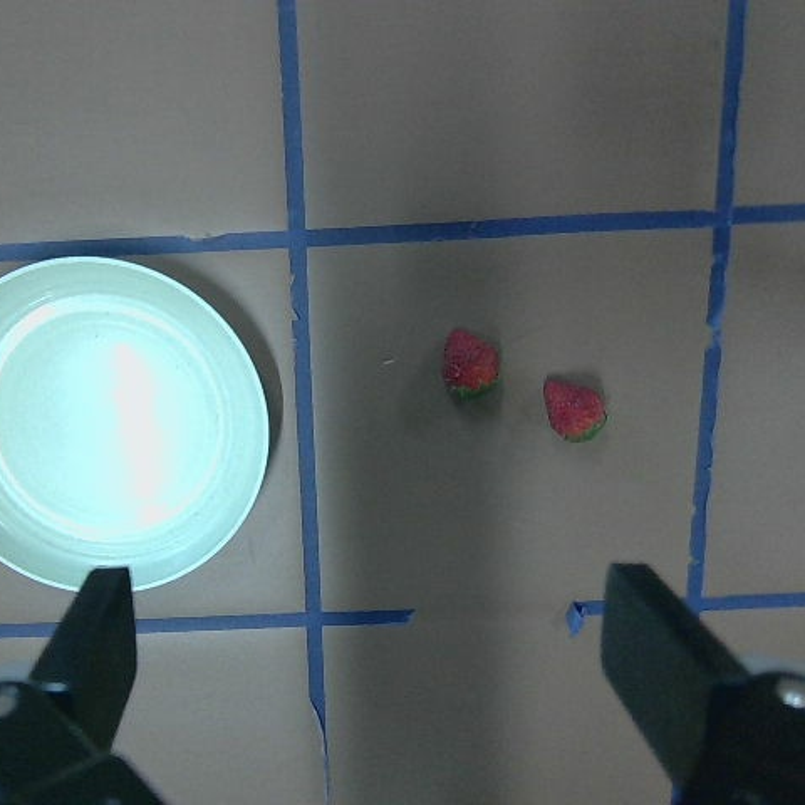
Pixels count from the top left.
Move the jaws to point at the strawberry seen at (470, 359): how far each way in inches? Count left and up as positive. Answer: -2.8, 0.1
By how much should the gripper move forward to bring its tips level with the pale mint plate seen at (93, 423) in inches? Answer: 11.7
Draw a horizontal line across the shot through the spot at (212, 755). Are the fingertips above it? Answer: Yes.
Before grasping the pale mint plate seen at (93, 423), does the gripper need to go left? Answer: Yes.
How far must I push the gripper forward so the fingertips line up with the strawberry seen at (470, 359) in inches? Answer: 11.0
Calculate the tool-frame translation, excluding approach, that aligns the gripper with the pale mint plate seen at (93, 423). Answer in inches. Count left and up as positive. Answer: 5.8, -1.5
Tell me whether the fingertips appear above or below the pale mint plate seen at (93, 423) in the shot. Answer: Below.
